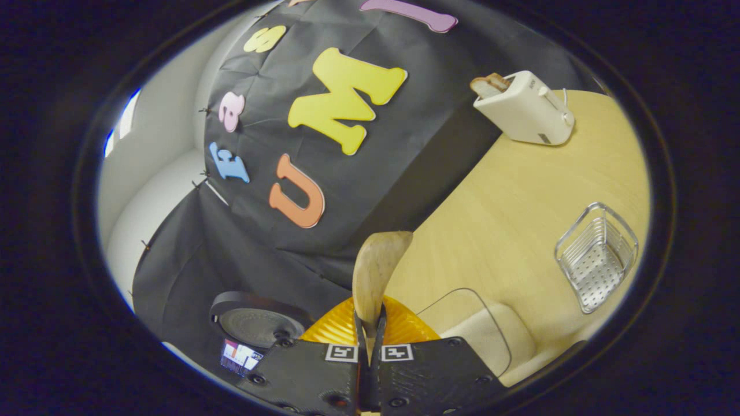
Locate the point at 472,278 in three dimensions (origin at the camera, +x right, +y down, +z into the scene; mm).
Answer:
(205, 123, 326)

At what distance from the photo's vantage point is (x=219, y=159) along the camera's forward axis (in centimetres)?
70.2

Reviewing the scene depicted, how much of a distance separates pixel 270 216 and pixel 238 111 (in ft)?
1.973

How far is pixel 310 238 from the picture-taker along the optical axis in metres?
0.856

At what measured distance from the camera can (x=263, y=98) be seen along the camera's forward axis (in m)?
0.463

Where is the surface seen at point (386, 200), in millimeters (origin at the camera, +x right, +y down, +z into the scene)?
(59, -93, 637)

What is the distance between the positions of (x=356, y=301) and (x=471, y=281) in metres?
0.313

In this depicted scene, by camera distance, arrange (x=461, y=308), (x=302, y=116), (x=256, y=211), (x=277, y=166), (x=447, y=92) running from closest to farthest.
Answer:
(x=461, y=308)
(x=447, y=92)
(x=302, y=116)
(x=277, y=166)
(x=256, y=211)

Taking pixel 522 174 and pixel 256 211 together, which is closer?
pixel 522 174

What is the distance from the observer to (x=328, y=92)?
1.404ft

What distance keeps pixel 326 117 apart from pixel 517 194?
22.43 inches

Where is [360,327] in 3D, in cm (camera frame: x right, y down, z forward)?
(-0.5, 6.6, 9.2)

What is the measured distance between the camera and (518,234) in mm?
269

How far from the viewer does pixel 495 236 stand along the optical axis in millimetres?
330

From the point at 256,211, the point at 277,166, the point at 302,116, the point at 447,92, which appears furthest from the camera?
the point at 256,211

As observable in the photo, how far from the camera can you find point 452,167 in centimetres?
52.2

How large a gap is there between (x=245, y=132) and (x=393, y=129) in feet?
1.998

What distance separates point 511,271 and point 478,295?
7.8 centimetres

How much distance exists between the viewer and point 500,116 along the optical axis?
266 mm

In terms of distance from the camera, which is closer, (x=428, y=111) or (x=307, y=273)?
(x=428, y=111)

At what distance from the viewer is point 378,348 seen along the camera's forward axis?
0.068m

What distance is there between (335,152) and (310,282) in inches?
32.36

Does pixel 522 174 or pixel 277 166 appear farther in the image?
pixel 277 166
